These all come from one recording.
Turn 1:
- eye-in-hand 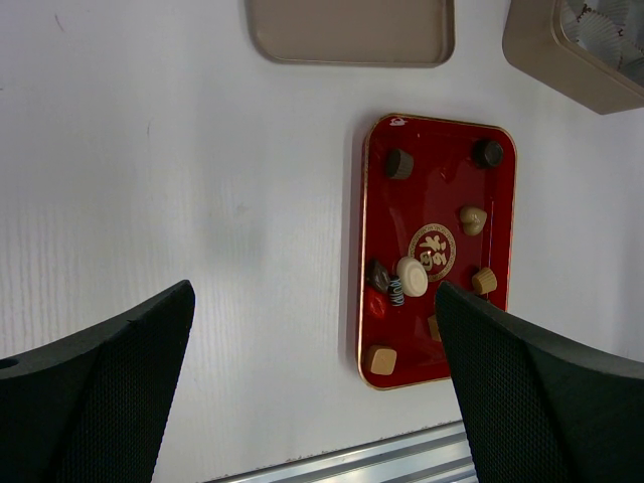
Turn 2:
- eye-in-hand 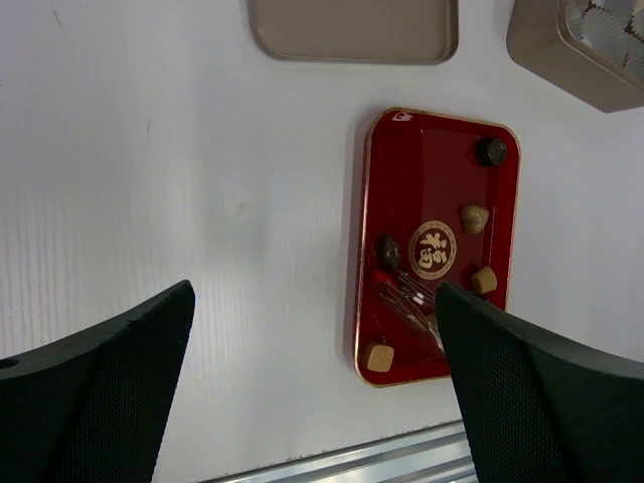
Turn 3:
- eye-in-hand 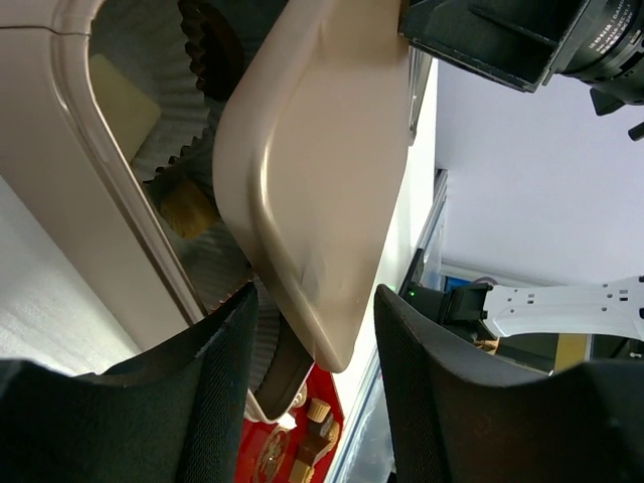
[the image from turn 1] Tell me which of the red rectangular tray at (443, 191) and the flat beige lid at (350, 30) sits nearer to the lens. flat beige lid
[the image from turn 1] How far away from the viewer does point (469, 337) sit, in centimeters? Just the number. 11.7
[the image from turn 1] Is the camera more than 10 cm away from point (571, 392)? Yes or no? No.
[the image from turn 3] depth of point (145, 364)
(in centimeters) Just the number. 7.6
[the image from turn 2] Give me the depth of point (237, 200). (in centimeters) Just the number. 30.0
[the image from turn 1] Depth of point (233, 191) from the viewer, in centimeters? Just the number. 30.0
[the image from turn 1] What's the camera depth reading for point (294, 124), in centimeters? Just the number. 31.3
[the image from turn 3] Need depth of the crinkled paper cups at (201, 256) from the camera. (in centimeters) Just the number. 19.8
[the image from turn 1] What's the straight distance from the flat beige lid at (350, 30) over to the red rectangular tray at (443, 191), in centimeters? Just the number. 16.3
